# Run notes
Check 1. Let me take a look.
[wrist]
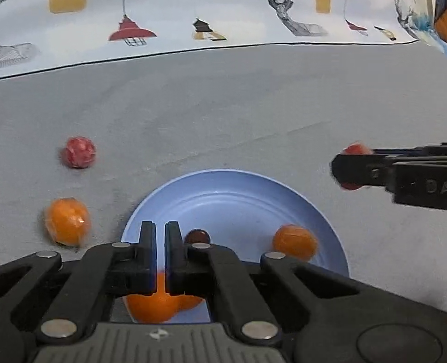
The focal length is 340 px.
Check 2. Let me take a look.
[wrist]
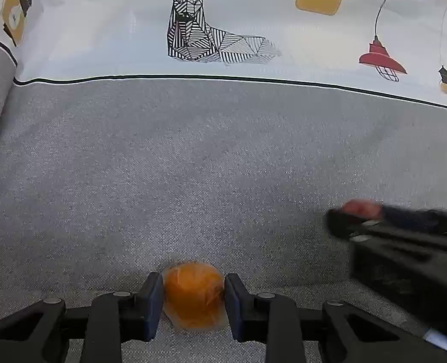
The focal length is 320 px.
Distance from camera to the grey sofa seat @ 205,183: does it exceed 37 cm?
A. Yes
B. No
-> B. No
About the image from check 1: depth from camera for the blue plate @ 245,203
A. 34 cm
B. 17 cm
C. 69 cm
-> A. 34 cm
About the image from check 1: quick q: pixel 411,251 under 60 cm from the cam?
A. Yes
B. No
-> A. Yes
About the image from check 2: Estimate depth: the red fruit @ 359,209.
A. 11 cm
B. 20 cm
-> B. 20 cm
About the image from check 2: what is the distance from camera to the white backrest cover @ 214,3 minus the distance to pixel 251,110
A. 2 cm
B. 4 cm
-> B. 4 cm
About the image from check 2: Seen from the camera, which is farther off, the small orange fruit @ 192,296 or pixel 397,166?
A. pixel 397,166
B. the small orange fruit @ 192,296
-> A. pixel 397,166
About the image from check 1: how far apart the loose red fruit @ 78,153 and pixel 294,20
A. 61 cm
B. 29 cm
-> A. 61 cm
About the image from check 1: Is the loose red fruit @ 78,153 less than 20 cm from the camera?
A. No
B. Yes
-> A. No
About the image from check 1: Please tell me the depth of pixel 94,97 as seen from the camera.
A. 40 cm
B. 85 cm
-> A. 40 cm
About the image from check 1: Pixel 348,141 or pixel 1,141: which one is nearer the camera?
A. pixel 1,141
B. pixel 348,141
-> A. pixel 1,141
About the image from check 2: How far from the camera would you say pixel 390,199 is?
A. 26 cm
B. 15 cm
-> A. 26 cm
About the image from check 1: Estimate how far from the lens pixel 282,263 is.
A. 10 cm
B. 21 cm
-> A. 10 cm
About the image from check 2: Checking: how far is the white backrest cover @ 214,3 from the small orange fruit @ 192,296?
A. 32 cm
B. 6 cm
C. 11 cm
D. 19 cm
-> A. 32 cm
